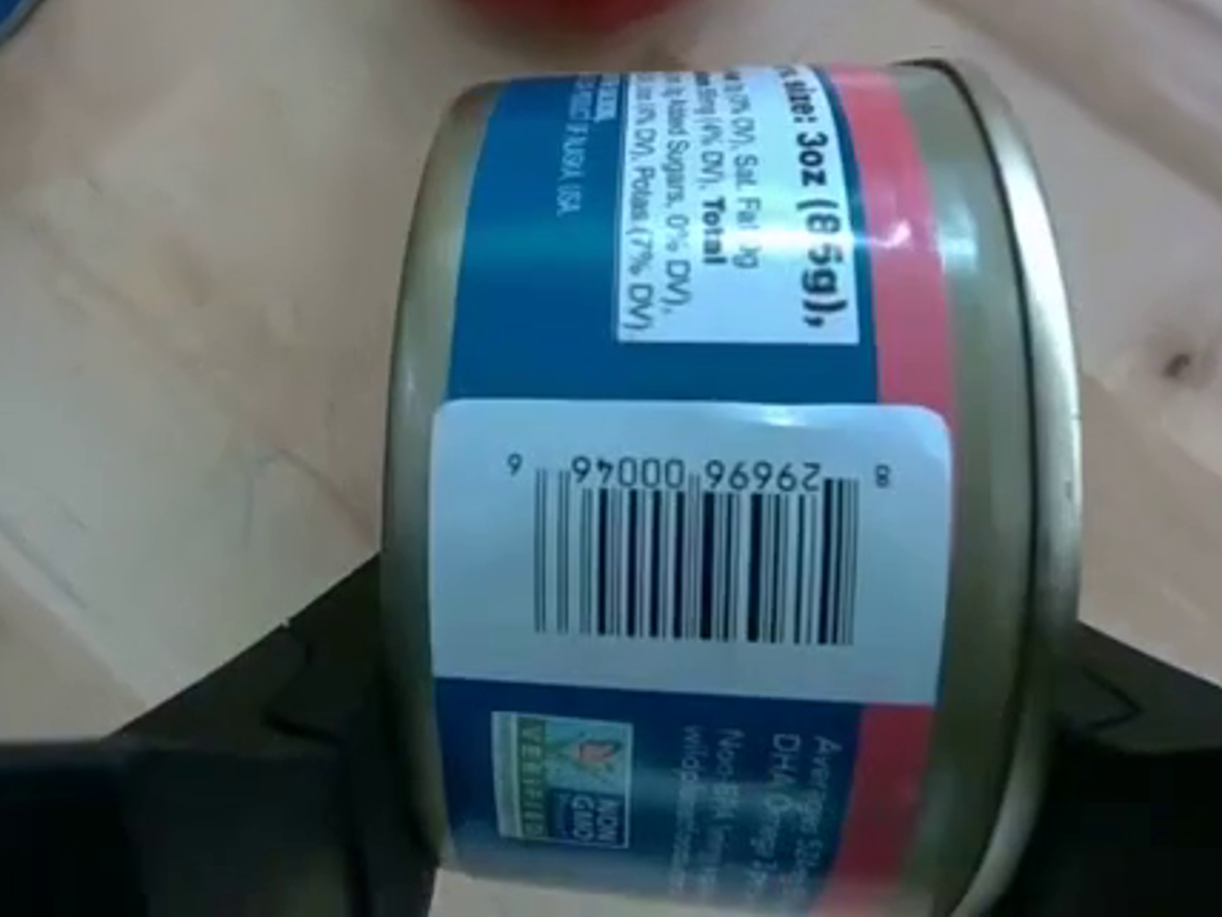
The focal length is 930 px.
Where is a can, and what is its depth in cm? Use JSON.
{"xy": [735, 478], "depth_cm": 6.0}
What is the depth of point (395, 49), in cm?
15.0
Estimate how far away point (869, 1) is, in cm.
14.3
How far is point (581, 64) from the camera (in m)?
0.147
